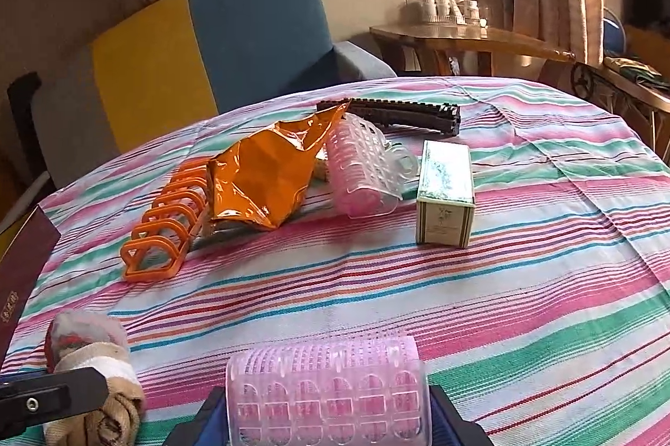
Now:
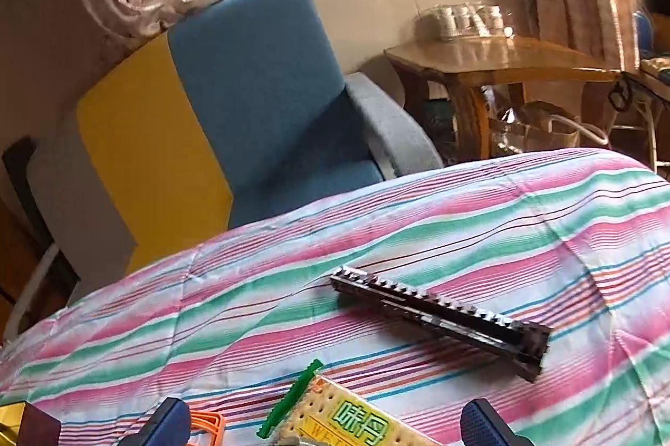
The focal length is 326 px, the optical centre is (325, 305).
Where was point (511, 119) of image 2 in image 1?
hidden
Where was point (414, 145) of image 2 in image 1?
[382, 73]
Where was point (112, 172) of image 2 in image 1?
[116, 102]
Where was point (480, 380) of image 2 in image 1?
[414, 140]
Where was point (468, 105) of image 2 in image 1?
[433, 65]
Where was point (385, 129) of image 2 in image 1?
[362, 66]
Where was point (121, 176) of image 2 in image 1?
[124, 106]
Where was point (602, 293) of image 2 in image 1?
[504, 117]
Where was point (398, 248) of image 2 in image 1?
hidden
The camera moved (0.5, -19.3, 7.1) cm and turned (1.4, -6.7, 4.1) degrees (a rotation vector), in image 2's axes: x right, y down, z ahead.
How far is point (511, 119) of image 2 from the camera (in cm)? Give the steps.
In image 1: hidden, so can't triangulate
Estimated depth ≈ 61.1 cm
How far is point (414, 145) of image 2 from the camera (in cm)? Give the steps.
In image 1: (382, 73)
Lens distortion: too large to triangulate
Estimated depth ≈ 38.9 cm
